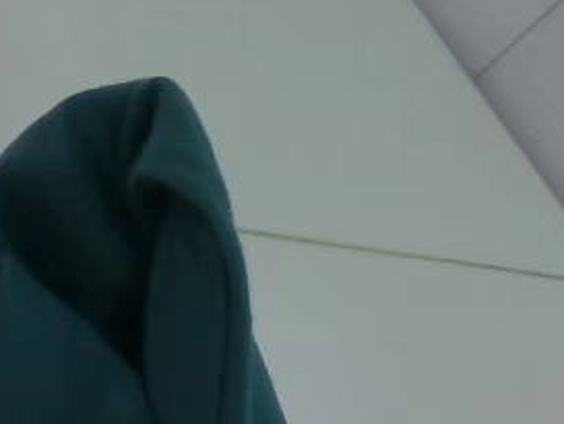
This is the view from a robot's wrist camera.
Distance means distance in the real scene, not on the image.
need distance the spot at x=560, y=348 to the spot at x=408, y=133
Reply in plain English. About 16.8 centimeters.
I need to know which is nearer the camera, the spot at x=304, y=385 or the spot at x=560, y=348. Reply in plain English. The spot at x=304, y=385, I think.
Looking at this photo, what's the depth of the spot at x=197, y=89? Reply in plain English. 66.3 centimeters from the camera.
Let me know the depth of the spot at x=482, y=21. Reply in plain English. Close to 101.7 centimeters.
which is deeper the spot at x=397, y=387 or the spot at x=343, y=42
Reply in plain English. The spot at x=343, y=42 lies farther out.
